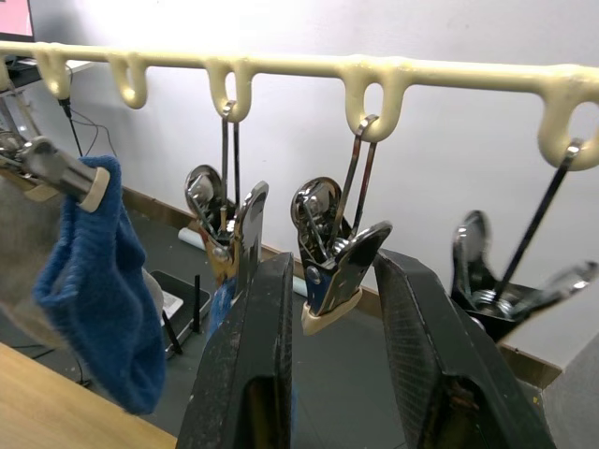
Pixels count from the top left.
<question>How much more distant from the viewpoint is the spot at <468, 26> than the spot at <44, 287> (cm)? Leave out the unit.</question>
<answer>52.0</answer>
